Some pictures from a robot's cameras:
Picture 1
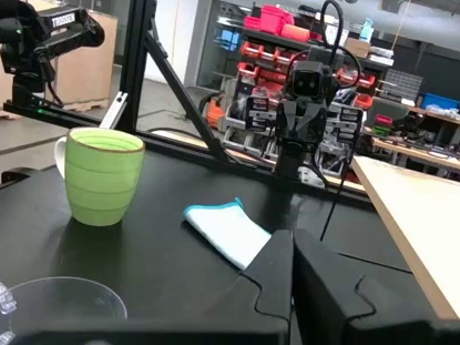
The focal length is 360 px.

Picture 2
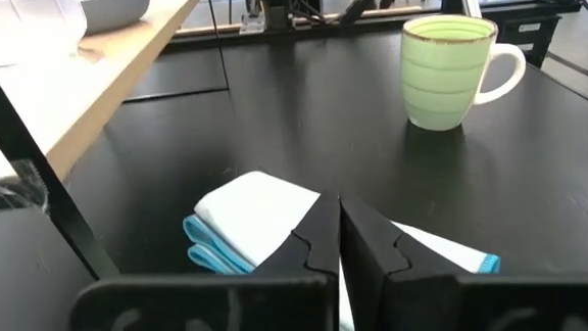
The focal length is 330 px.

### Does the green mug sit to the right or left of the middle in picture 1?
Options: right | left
left

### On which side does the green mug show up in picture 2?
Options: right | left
right

